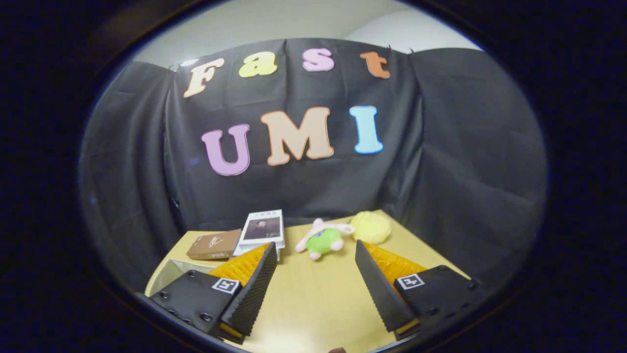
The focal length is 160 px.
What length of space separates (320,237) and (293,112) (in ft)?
2.292

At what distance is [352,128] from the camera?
0.827 metres

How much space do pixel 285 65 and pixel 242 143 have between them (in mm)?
577

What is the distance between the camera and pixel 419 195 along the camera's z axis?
3.188 ft

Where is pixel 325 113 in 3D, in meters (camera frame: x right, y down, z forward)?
(0.034, -0.422, 0.782)

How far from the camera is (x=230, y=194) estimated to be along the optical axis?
874 mm

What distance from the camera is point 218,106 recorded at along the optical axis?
0.696m

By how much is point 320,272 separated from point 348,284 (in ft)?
0.364

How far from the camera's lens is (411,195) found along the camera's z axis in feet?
3.149

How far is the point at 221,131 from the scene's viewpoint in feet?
2.483

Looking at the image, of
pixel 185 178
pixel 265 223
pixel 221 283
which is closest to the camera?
pixel 221 283

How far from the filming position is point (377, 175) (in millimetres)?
882

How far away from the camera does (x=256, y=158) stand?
833 mm

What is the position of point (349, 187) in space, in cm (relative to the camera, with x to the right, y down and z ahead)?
(17.9, 3.1, 90.1)

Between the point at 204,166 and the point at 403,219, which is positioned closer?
the point at 204,166

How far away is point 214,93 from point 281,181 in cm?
76.2

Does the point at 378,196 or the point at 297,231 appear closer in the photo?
the point at 297,231

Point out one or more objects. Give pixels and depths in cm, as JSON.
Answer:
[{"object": "white box", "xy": [262, 229], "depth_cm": 60.2}, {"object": "small plush toy", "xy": [323, 240], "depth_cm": 51.4}, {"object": "table", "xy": [313, 299], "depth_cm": 34.8}, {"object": "flat brown carton", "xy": [214, 246], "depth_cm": 52.8}]
